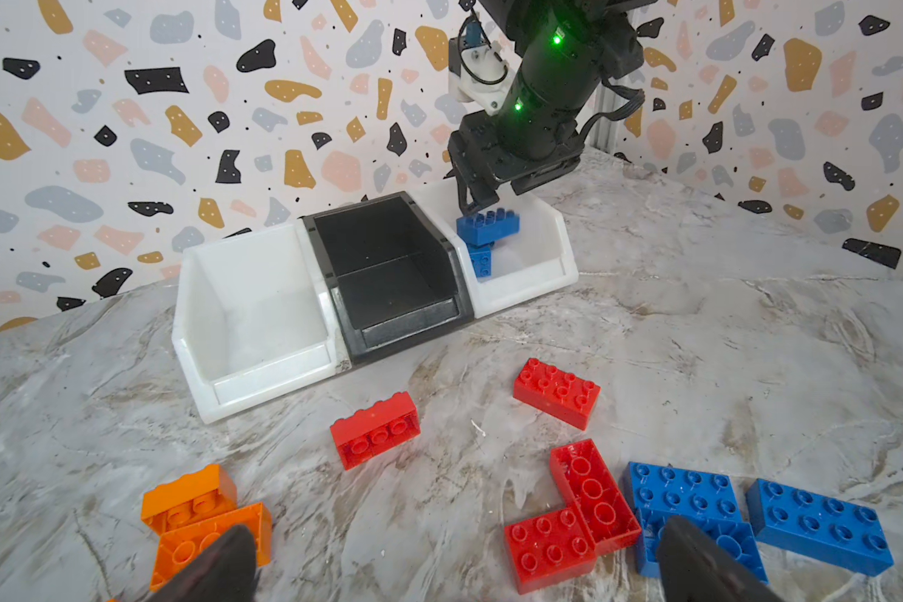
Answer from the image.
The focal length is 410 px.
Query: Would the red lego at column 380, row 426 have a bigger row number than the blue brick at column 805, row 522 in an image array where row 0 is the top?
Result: No
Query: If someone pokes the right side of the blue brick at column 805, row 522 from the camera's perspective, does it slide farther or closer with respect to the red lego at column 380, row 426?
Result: Closer
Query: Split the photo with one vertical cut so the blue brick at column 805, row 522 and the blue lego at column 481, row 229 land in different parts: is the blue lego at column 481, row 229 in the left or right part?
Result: Left
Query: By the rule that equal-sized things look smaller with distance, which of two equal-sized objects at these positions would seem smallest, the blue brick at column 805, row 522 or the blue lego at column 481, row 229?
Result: The blue lego
